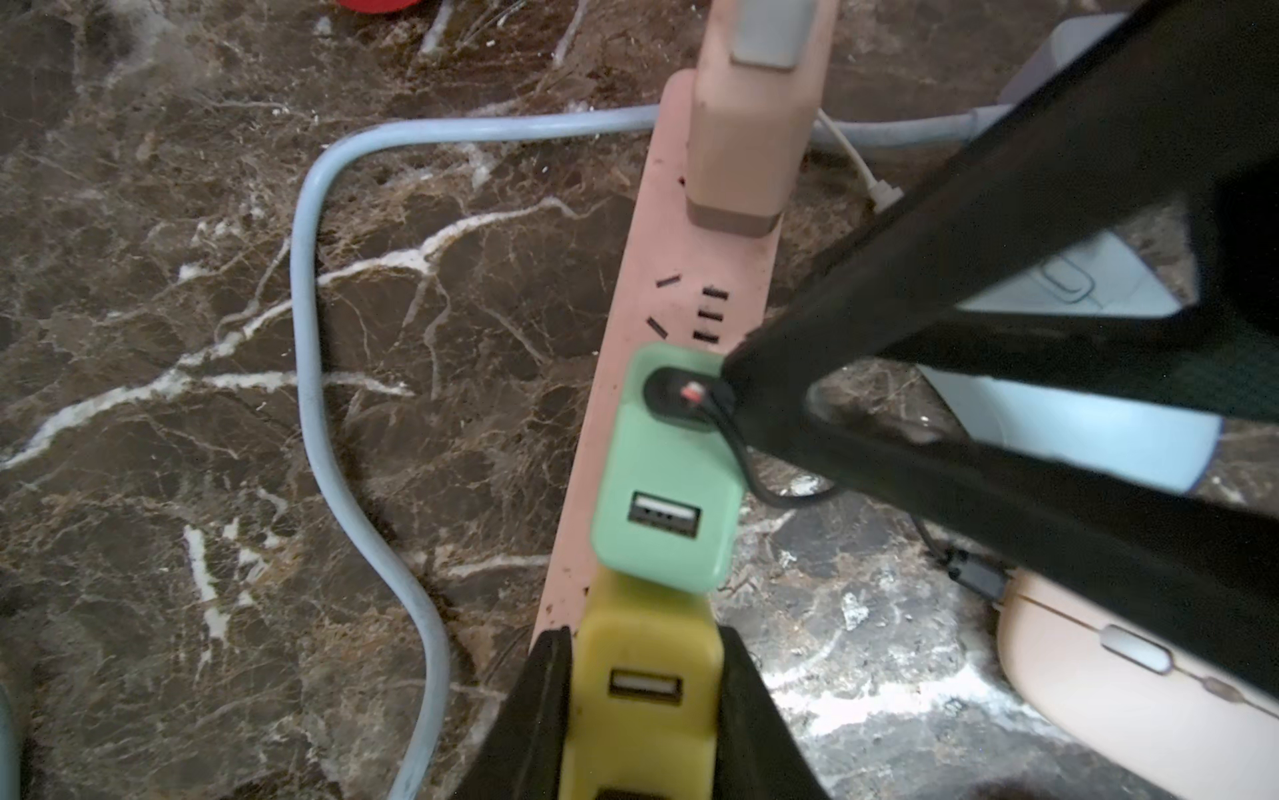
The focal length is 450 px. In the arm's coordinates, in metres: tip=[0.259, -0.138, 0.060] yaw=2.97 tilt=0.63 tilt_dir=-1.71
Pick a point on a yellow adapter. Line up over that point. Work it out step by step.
Yellow adapter: pixel (639, 735)
Spot straight below the gripper: (634, 653)
Offset right in the image ≈ 0.002 m
Offset up in the image ≈ -0.004 m
Image right, in the arm's axes = (cos(yaw), sin(yaw)) = (cos(2.97), sin(2.97)) = (-0.985, 0.171)
Image up, in the arm's axes = (-sin(yaw), cos(yaw)) = (-0.171, -0.985)
Move = offset right × image right + offset up × image up = 0.002 × (-0.985, 0.171) + (-0.004) × (-0.171, -0.985) = (-0.001, 0.004) m
Target = tip + move = (0.259, -0.138) + (-0.001, 0.004) = (0.258, -0.134) m
Length of the move = √((-0.001)² + 0.004²) = 0.004 m
Lined up to begin with (within 0.02 m)? 0.004 < 0.02, so yes
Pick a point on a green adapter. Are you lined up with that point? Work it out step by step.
Green adapter: pixel (664, 484)
Spot straight below the gripper: (634, 653)
Offset right in the image ≈ 0.006 m
Offset up in the image ≈ 0.034 m
Image right, in the arm's axes = (cos(yaw), sin(yaw)) = (cos(2.97), sin(2.97)) = (-0.985, 0.171)
Image up, in the arm's axes = (-sin(yaw), cos(yaw)) = (-0.171, -0.985)
Move = offset right × image right + offset up × image up = 0.006 × (-0.985, 0.171) + 0.034 × (-0.171, -0.985) = (-0.012, -0.032) m
Target = tip + move = (0.259, -0.138) + (-0.012, -0.032) = (0.247, -0.170) m
Length of the move = √((-0.012)² + (-0.032)²) = 0.034 m
Lined up (within 0.02 m)? 0.034 ≥ 0.02, so no
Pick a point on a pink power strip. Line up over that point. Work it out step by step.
Pink power strip: pixel (699, 297)
Spot straight below the gripper: (634, 653)
Offset right in the image ≈ 0.019 m
Offset up in the image ≈ 0.083 m
Image right, in the arm's axes = (cos(yaw), sin(yaw)) = (cos(2.97), sin(2.97)) = (-0.985, 0.171)
Image up, in the arm's axes = (-sin(yaw), cos(yaw)) = (-0.171, -0.985)
Move = offset right × image right + offset up × image up = 0.019 × (-0.985, 0.171) + 0.083 × (-0.171, -0.985) = (-0.033, -0.079) m
Target = tip + move = (0.259, -0.138) + (-0.033, -0.079) = (0.226, -0.217) m
Length of the move = √((-0.033)² + (-0.079)²) = 0.086 m
Lined up to begin with (within 0.02 m)? 0.086 ≥ 0.02, so no
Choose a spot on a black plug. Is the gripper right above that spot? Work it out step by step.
Black plug: pixel (677, 405)
Spot straight below the gripper: (634, 653)
Offset right in the image ≈ 0.008 m
Offset up in the image ≈ 0.046 m
Image right, in the arm's axes = (cos(yaw), sin(yaw)) = (cos(2.97), sin(2.97)) = (-0.985, 0.171)
Image up, in the arm's axes = (-sin(yaw), cos(yaw)) = (-0.171, -0.985)
Move = offset right × image right + offset up × image up = 0.008 × (-0.985, 0.171) + 0.046 × (-0.171, -0.985) = (-0.016, -0.044) m
Target = tip + move = (0.259, -0.138) + (-0.016, -0.044) = (0.243, -0.182) m
Length of the move = √((-0.016)² + (-0.044)²) = 0.047 m
Lined up (within 0.02 m)? 0.047 ≥ 0.02, so no
